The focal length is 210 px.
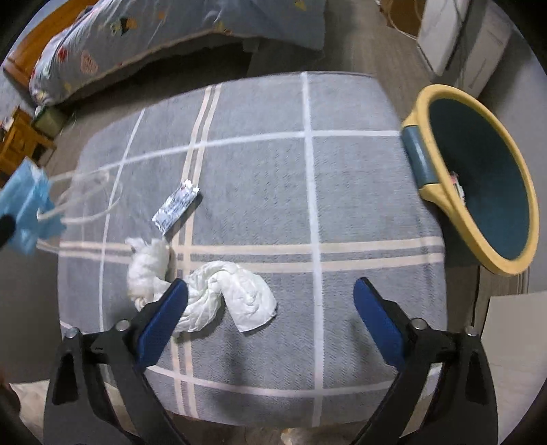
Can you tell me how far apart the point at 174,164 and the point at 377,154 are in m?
0.22

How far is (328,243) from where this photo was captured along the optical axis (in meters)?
0.17

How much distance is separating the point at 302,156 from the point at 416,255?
0.14 meters

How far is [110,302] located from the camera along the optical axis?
178 mm

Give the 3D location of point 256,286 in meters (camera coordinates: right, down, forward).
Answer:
(-0.011, 0.048, 0.159)

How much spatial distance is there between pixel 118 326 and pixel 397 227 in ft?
0.66

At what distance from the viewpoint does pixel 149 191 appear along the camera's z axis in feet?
0.69

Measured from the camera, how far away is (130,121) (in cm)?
25.3

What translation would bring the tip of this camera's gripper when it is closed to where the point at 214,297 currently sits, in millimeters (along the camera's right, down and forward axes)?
(-45, 21, 24)

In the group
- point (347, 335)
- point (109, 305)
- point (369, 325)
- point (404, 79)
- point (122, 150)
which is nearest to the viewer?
point (369, 325)

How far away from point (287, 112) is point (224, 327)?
0.23m

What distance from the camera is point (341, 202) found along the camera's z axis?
0.574 feet

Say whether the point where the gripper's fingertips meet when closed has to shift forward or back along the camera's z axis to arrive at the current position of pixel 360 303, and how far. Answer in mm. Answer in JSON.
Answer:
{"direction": "back", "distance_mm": 29}

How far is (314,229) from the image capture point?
0.567ft

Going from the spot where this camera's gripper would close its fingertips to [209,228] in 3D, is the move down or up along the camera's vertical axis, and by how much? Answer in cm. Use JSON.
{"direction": "up", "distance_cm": 3.2}

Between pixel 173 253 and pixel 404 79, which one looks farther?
pixel 404 79

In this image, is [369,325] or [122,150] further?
[122,150]

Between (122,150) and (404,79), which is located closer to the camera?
(122,150)

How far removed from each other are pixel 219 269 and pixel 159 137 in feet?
0.64

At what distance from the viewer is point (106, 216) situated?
0.21m

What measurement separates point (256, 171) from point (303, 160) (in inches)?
1.84

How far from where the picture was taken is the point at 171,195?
0.20 metres

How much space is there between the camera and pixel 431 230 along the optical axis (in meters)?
0.15

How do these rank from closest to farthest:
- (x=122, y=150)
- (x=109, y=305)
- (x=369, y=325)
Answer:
1. (x=369, y=325)
2. (x=109, y=305)
3. (x=122, y=150)

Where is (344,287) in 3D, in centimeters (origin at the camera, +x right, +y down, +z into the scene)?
(5.9, 5.0, 15.6)

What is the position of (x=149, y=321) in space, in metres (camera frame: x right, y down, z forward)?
(-0.050, 0.040, 0.069)

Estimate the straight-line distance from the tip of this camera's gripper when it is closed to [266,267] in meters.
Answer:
0.04
